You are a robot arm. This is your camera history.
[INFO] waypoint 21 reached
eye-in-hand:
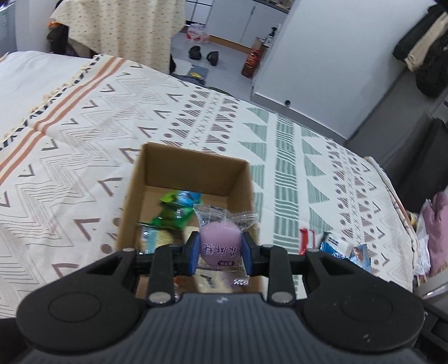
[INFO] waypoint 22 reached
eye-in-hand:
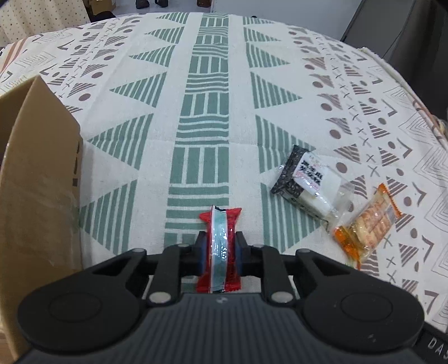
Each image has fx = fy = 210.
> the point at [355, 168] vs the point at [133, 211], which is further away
the point at [355, 168]
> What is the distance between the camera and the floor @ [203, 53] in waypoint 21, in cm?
approximately 185.2 centimeters
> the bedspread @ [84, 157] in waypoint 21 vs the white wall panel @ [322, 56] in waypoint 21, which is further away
the white wall panel
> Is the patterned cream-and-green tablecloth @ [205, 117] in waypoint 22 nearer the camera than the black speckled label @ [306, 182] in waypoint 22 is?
nope
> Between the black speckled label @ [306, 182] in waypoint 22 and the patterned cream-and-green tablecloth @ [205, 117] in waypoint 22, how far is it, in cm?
approximately 12.6 centimeters
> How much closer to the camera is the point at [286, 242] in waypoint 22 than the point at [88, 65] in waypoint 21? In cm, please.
30.8 centimeters
